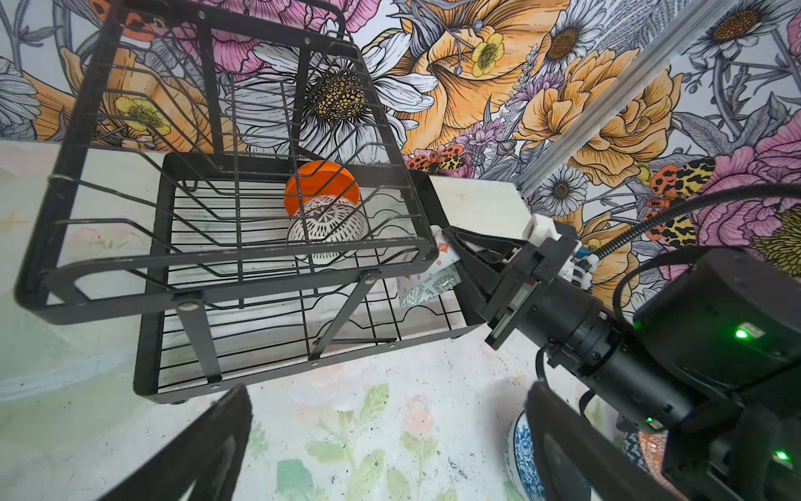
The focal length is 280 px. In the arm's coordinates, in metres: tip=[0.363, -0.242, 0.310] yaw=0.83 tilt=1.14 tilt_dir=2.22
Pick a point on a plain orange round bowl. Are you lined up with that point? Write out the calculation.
Plain orange round bowl: pixel (318, 171)
Spot straight below the gripper: (293, 448)
Gap right in the picture ≈ -0.033 m, ignoring height (the point only appears right of the landing spot because of the viewpoint)
Gap up in the picture ≈ 0.298 m
Picture right, in the arm's axes = (cos(yaw), sin(yaw)) = (cos(0.83), sin(0.83)) = (0.675, 0.738)
Picture up, in the arm's axes = (-sin(yaw), cos(yaw)) = (-0.738, 0.675)
Move = gap right · picture right + gap up · picture up = -0.033 · (0.675, 0.738) + 0.298 · (-0.738, 0.675) = (-0.242, 0.177) m
Goal = tip + move = (0.363, -0.242) + (-0.242, 0.177) = (0.121, -0.065) m
Length of the move = √((-0.242)² + 0.177²) = 0.300 m
Lined up (within 0.02 m)? 0.300 ≥ 0.02, so no
